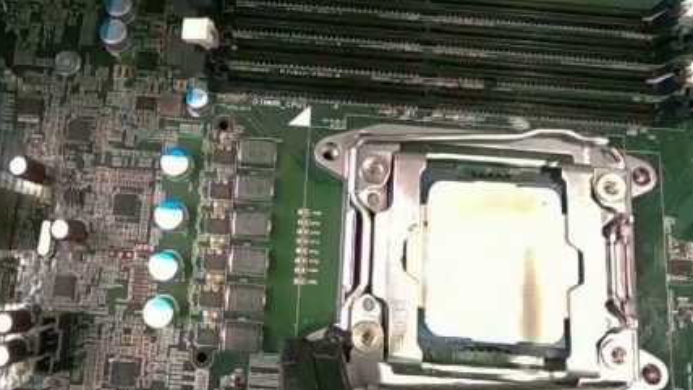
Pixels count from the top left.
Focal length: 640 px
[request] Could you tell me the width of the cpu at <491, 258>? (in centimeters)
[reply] about 4.5 cm
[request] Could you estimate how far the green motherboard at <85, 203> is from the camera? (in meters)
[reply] about 0.188 m
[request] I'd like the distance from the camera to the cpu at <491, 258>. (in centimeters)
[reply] about 17.9 cm
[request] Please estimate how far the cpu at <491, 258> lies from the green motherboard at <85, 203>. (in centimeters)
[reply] about 11.8 cm
